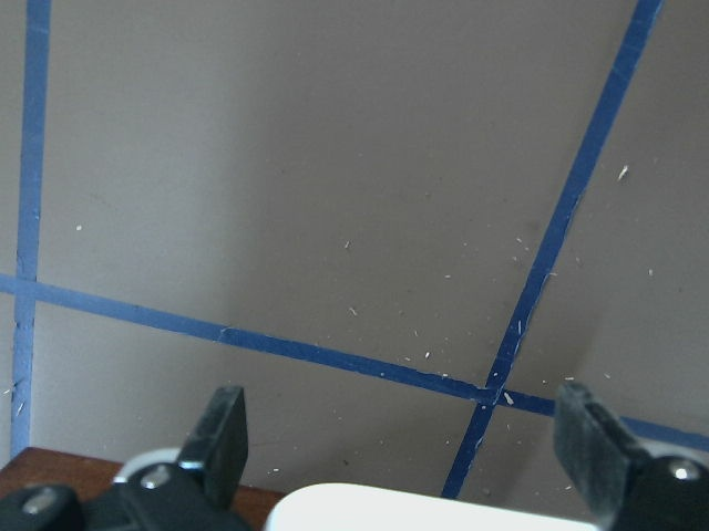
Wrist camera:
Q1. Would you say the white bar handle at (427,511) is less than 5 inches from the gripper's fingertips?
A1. yes

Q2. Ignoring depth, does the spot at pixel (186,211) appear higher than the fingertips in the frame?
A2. yes

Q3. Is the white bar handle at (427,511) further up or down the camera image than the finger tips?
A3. down

